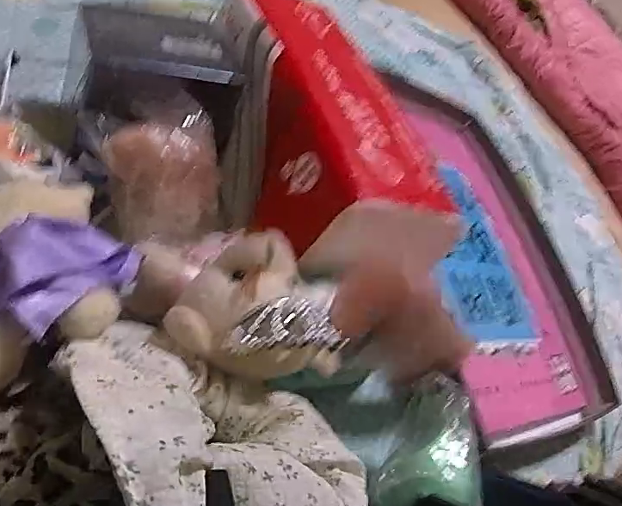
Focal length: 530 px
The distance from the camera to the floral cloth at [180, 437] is 4.1 inches.
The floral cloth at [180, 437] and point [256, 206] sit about 5.9 inches from each other.
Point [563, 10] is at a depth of 42.0 inches.
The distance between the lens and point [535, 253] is 17.9 inches.
